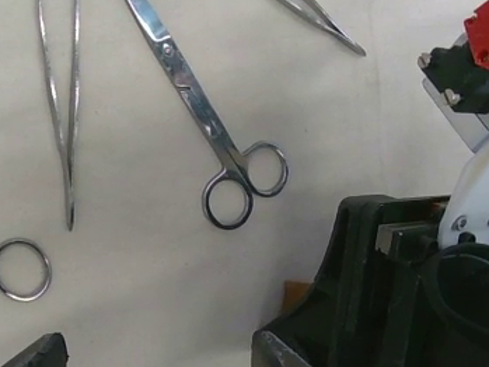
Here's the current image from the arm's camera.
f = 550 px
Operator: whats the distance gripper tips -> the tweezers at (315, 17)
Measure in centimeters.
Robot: 20.0 centimetres
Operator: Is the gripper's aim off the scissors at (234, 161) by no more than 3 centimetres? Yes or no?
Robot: no
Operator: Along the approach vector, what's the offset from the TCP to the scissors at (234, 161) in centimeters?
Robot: 13.1 centimetres
